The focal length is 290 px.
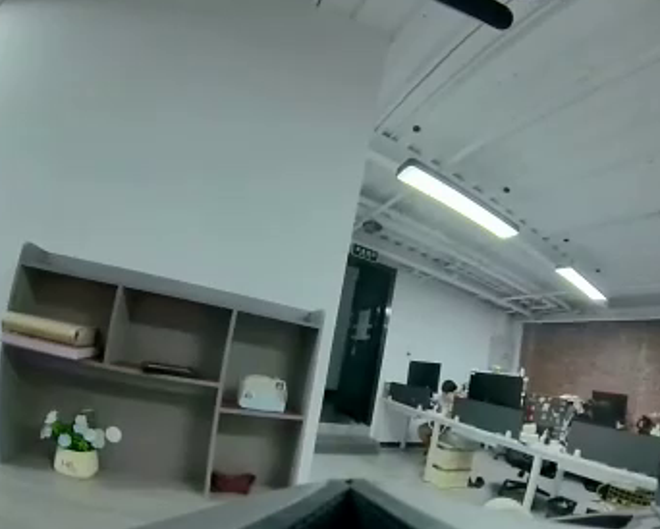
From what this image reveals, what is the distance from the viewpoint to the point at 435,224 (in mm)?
3173

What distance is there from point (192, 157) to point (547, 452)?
257.6 cm

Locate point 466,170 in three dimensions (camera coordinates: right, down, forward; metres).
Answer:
(1.122, -0.830, 2.360)

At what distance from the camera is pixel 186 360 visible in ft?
2.490

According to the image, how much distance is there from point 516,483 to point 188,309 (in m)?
3.550

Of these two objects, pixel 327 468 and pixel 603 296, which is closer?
pixel 327 468

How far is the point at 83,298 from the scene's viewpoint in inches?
26.93

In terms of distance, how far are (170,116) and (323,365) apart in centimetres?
97.2

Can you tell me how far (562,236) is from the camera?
2.725 metres

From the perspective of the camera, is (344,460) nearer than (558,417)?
No

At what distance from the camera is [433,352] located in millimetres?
4049

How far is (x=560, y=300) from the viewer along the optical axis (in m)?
4.006

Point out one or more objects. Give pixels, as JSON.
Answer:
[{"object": "small flower pot", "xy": [76, 443]}]

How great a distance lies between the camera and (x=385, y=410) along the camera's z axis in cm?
354.8

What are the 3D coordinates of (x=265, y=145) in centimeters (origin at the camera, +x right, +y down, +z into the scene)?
(-22.0, -41.3, 100.7)

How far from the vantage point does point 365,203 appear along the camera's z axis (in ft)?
9.248

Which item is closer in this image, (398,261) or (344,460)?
(344,460)

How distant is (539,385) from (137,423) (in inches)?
222.57
